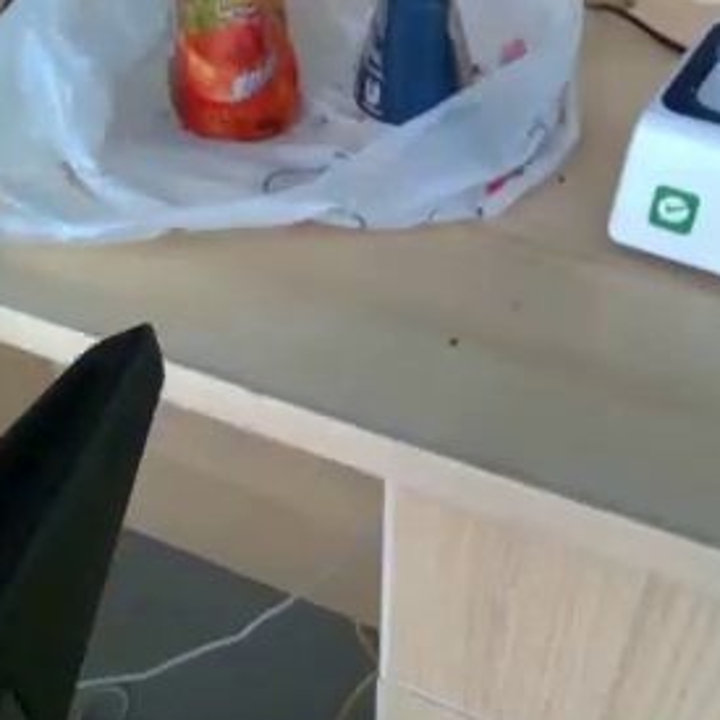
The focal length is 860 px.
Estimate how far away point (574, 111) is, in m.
0.412
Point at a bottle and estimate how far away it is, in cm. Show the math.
Location: (234, 53)
Endpoints: (178, 29), (283, 23)
Apparent span = √((283 - 178)² + (29 - 23)²) = 105 px
True span ≈ 4.7 cm
Depth = focal length × true span / apparent span = 860 × 4.7 / 105 = 38.5 cm
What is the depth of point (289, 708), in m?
1.180
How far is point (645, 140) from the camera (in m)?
0.334
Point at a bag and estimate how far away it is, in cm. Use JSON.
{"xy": [64, 137], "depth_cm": 34.2}
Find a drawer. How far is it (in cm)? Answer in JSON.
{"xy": [692, 689], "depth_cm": 31.3}
